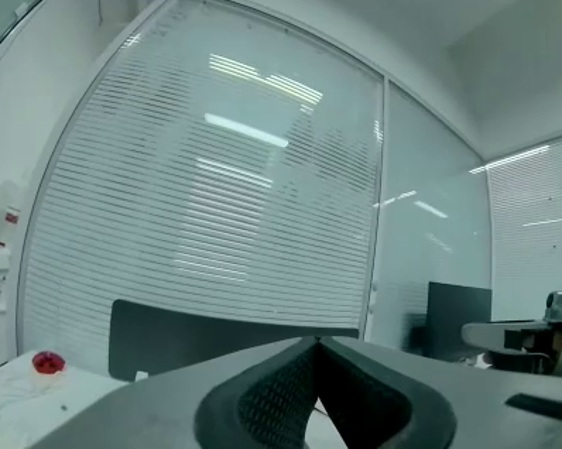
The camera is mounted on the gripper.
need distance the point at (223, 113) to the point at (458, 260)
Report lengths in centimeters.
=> Close to 141.8 cm.
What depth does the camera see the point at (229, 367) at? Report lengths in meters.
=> It's about 0.076 m away.
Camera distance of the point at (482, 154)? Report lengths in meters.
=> It's about 1.305 m away.
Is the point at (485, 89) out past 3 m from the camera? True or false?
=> false
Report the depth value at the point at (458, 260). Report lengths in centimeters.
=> 100.1 cm.
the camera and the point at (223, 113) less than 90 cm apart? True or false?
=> true
